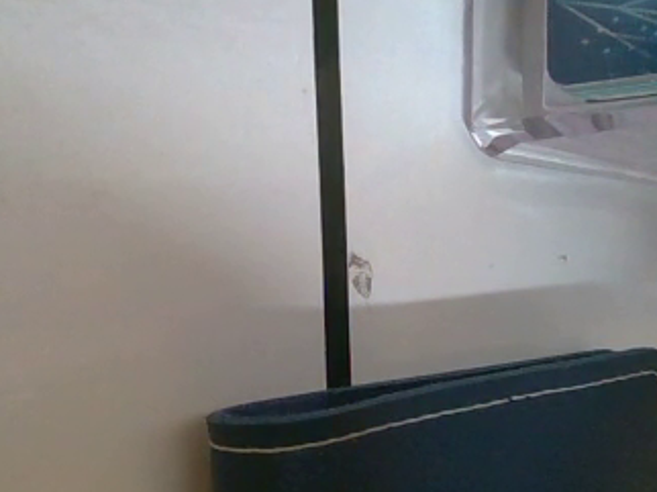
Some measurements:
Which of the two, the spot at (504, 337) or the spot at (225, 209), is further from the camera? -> spot at (504, 337)
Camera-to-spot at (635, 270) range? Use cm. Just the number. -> 14
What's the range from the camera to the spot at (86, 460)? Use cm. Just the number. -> 8
